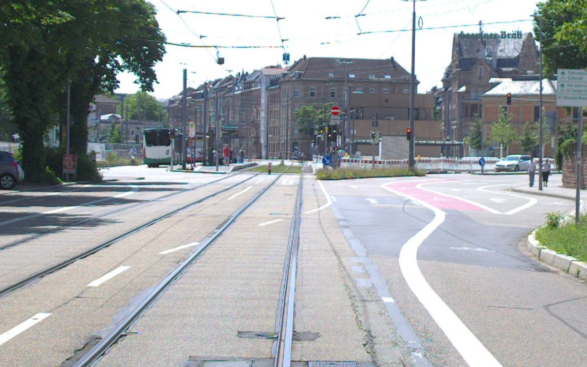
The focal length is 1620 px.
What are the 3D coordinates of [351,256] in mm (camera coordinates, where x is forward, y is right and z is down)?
(23835, 849, 1065)

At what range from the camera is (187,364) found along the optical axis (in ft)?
39.2

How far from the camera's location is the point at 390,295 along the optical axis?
57.9 feet

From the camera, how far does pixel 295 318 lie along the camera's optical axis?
15475 millimetres

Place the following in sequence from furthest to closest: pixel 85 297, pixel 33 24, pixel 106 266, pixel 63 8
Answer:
pixel 33 24, pixel 63 8, pixel 106 266, pixel 85 297

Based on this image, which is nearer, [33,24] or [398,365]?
[398,365]

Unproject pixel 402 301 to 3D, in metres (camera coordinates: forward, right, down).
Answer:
(17.02, 1.15, 1.23)

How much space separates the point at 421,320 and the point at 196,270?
256 inches

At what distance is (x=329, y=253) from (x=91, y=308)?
880 cm

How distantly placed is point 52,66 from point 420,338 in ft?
186

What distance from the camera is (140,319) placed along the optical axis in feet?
49.5

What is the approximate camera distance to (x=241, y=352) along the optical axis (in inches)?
496

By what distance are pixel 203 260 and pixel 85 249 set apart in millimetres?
2447

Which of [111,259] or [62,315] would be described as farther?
[111,259]

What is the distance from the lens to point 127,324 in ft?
47.7

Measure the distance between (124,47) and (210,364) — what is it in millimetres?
59932

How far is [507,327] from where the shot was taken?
1504 cm

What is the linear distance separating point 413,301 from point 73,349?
17.6 ft

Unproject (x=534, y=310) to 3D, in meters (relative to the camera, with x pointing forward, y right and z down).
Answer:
(16.73, 2.49, 1.31)

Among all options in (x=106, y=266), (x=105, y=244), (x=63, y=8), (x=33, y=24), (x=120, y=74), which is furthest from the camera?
(x=120, y=74)

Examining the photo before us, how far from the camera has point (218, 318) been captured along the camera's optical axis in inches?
596

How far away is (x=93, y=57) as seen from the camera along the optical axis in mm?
80097
